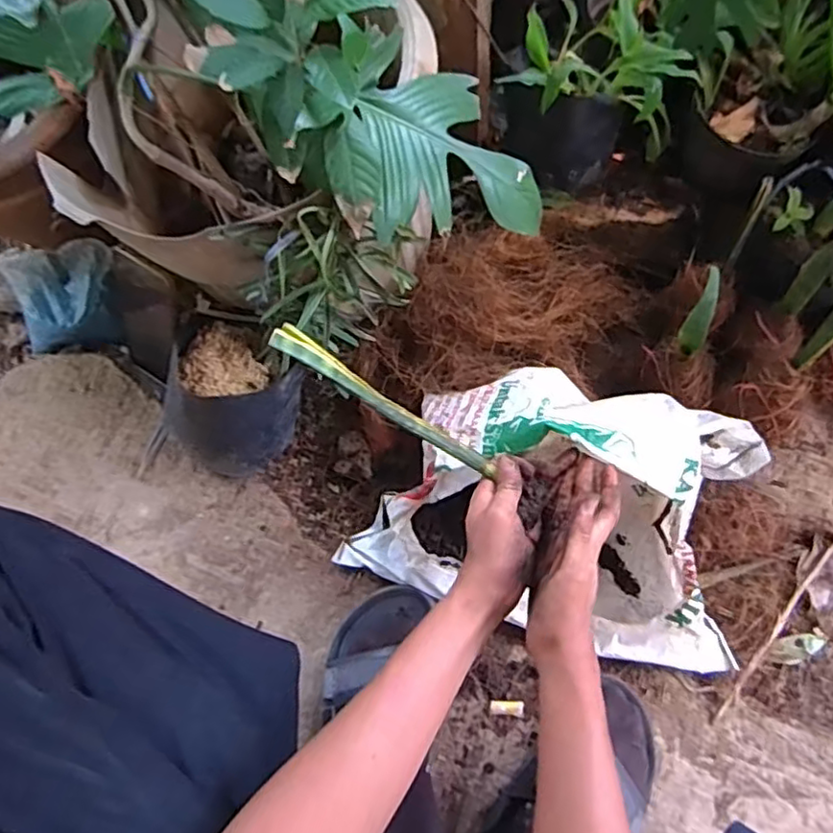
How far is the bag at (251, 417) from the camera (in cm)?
68.9
